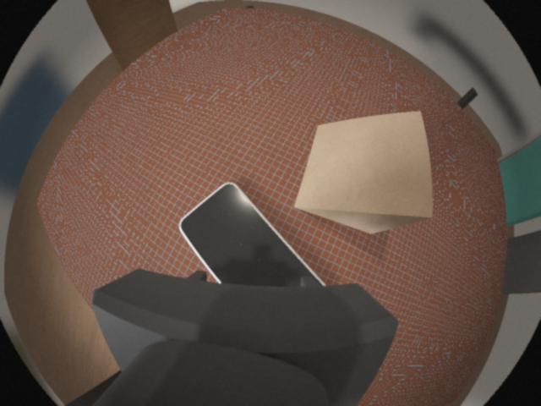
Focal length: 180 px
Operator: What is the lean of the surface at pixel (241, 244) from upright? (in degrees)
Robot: 90 deg
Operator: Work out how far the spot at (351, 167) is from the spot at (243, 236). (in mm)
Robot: 122 millimeters
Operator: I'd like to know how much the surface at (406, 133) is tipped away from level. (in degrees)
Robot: 44 deg
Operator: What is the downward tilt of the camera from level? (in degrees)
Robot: 74 deg
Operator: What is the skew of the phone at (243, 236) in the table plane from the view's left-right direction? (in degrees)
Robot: 49 deg
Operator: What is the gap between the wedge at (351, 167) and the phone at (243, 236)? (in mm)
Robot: 31 millimeters
